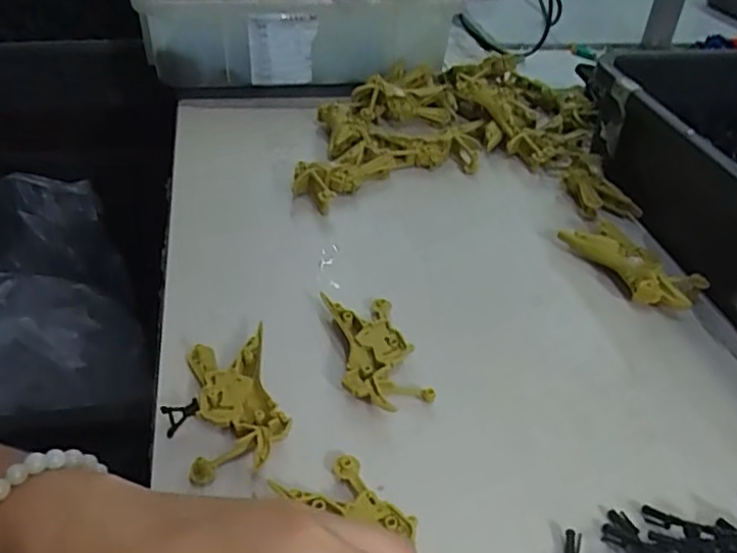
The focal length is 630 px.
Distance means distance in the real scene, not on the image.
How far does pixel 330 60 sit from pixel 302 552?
597 mm

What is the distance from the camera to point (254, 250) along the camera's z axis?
59.8 centimetres

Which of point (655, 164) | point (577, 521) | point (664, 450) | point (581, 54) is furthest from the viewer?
point (581, 54)

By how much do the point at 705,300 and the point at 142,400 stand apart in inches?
22.17

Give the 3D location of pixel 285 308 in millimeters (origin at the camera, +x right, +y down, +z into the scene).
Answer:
(-85, 33, 644)

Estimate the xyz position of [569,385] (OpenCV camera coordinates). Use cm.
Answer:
(12.9, 7.0, 40.5)

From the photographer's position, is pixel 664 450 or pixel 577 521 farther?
pixel 664 450

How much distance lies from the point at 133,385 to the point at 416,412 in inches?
16.71

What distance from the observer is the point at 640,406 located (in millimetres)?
390

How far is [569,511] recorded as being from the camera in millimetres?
334

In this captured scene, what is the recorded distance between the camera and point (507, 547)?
315 mm

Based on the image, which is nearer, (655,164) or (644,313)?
(644,313)

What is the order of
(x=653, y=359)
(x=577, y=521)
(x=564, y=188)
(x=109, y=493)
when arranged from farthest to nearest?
(x=564, y=188) > (x=653, y=359) > (x=577, y=521) > (x=109, y=493)

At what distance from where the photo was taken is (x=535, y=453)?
1.190ft

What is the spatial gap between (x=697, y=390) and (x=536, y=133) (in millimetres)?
317

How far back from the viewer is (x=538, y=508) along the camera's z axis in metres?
0.335

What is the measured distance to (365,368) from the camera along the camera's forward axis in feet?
1.260

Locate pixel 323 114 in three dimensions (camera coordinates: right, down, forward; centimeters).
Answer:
(-4.6, -16.3, 63.5)

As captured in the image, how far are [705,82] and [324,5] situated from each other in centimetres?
40.1

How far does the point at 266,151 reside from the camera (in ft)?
2.016

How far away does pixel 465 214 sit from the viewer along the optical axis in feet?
1.807

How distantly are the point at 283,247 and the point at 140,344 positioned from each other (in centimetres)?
25.6

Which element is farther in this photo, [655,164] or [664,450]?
[655,164]
